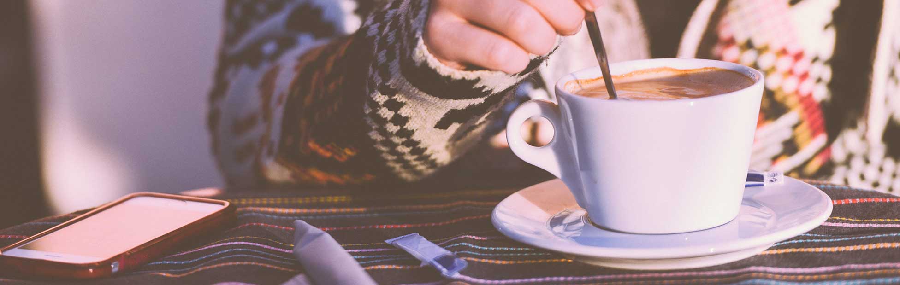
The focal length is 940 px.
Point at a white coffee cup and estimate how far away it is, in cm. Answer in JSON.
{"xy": [649, 150], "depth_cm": 41.0}
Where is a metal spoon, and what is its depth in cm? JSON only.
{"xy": [600, 51], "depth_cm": 45.0}
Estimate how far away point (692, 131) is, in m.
0.404
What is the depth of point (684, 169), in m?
0.414
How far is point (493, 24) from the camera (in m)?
0.427
